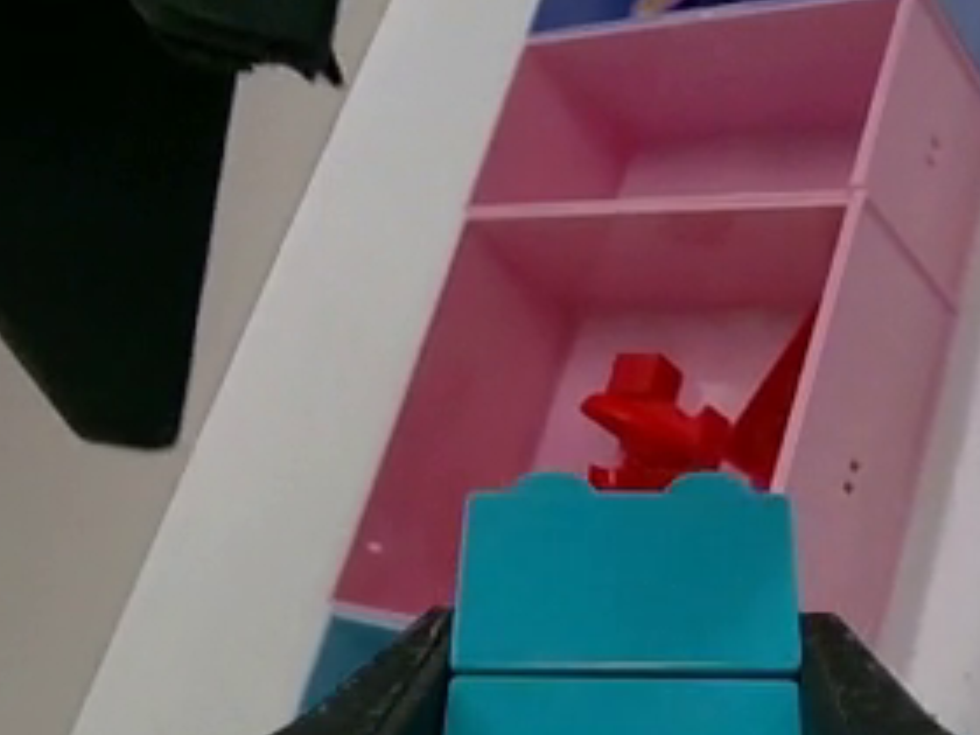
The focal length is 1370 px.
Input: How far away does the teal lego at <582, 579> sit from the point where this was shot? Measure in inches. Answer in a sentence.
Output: From the lens, the teal lego at <582, 579> is about 4.9 in away.
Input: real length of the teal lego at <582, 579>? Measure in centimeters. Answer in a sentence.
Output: The estimated length of the teal lego at <582, 579> is 3.1 cm.
